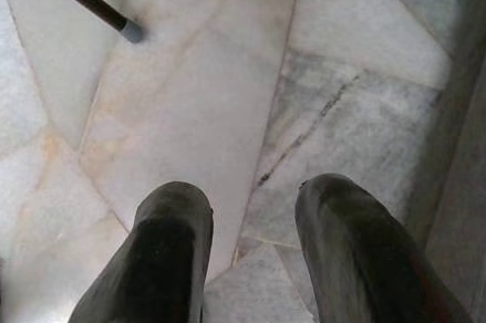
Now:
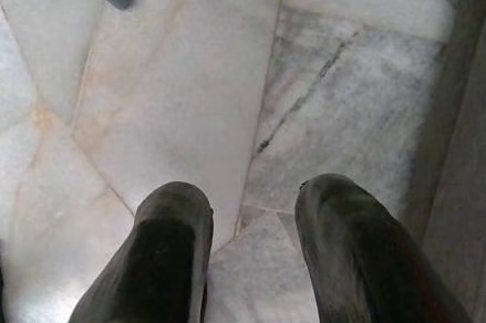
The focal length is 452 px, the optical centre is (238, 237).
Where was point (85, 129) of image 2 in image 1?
[92, 155]
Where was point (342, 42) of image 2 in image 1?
[343, 84]
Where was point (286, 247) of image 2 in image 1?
[281, 278]
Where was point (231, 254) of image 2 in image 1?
[228, 283]
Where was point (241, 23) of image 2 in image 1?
[248, 62]
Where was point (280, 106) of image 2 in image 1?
[282, 142]
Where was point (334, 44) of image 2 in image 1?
[336, 86]
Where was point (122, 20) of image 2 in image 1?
[134, 53]
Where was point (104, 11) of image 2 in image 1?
[117, 44]
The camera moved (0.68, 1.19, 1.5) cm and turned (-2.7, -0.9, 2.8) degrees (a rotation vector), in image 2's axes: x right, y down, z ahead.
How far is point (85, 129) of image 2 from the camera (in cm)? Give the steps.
Match in image 1: (92, 155)
Lens distortion: small
With the camera's turn undone = (92, 155) rotated by (2.7, 0.9, -2.8) degrees = (94, 140)
Parallax in y = 140 − 129 = 11 px
Pixels from centre = 140 − 237 = -97 px
Depth = (focal length × move down − pixels from centre × move ahead) / parallax = (452 × 1.19 − (-97) × 1.5) / 11 = (537.88 − (-145.5)) / 11 = 683.38 / 11 = 62.1 cm
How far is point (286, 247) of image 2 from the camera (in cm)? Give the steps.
Match in image 1: (281, 278)
Lens distortion: small
With the camera's turn undone = (281, 278) rotated by (2.7, 0.9, -2.8) degrees = (289, 254)
Parallax in y = 254 − 247 = 7 px, too small to triangulate
Estimated depth ≈ 65.8 cm
